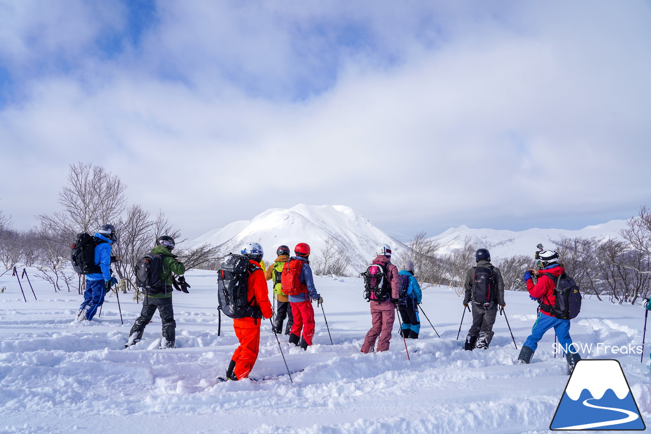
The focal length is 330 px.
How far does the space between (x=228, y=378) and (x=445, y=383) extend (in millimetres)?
2817

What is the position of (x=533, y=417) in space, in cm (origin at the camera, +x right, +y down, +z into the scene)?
(217, 209, 339)

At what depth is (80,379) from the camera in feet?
13.1

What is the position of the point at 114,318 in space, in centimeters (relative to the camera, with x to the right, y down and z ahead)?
(-484, 233, 745)

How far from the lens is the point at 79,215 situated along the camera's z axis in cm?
1269

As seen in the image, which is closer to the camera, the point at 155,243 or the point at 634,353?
the point at 634,353

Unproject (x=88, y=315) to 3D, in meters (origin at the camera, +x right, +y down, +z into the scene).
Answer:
(-4.90, 2.03, 6.73)

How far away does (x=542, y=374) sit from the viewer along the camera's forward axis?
4.83 meters

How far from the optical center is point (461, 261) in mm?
24516

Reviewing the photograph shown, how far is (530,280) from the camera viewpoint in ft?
17.9

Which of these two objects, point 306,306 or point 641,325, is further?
point 641,325

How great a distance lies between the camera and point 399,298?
6617 millimetres

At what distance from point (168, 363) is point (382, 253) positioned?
3.86 meters

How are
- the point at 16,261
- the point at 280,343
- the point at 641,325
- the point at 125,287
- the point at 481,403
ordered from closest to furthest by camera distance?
1. the point at 481,403
2. the point at 280,343
3. the point at 641,325
4. the point at 125,287
5. the point at 16,261

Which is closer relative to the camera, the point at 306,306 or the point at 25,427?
the point at 25,427

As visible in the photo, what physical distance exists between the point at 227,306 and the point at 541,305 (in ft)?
15.7

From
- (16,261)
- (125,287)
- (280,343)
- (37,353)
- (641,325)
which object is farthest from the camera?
(16,261)

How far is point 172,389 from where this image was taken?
13.1ft

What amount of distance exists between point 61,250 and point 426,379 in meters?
20.6

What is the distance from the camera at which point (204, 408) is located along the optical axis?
3.48 meters

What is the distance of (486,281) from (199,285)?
14086 mm

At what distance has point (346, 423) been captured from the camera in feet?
10.3

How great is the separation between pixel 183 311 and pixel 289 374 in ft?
20.5
